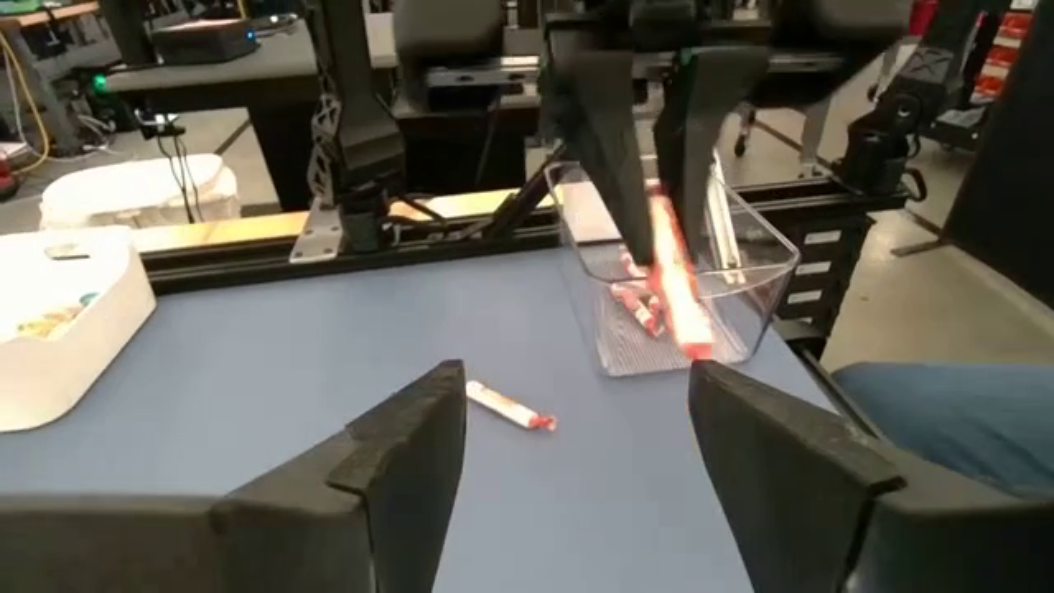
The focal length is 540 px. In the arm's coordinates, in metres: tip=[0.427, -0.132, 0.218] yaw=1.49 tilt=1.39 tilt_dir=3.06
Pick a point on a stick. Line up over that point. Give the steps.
Stick: pixel (679, 297)
Spot straight below the gripper: below the picture
Error right in the picture ≈ 0.041 m
Error up in the picture ≈ 0.077 m
Picture right, in the arm's axes = (cos(yaw), sin(yaw)) = (cos(1.49), sin(1.49)) = (0.081, 0.997)
Picture up, in the arm's axes = (-sin(yaw), cos(yaw)) = (-0.997, 0.081)
Move = error right * picture right + error up * picture up = 0.041 * (0.081, 0.997) + 0.077 * (-0.997, 0.081) = (-0.073, 0.047) m
New position = tip + move = (0.427, -0.132) + (-0.073, 0.047) = (0.354, -0.085) m
Length of the move = sqrt((-0.073)^2 + 0.047^2) = 0.087 m
Lined up before the move (within 0.02 m)? 0.087 >= 0.02, so no
